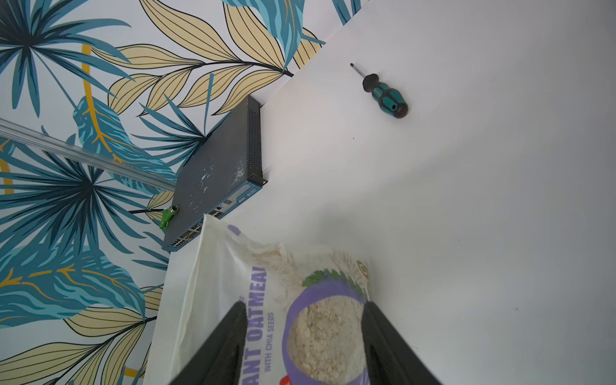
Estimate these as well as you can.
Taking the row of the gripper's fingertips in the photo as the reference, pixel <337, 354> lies below it.
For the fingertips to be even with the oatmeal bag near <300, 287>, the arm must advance 6.3 cm.
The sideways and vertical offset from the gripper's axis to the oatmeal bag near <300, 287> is 0.3 cm to the left and 5.9 cm down.
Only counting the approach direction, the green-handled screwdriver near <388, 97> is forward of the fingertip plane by 26.2 cm.
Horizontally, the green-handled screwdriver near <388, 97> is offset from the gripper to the right.
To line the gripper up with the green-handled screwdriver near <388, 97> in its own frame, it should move 11.6 cm to the right and 6.1 cm up.
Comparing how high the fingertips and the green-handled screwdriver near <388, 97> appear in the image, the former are lower.
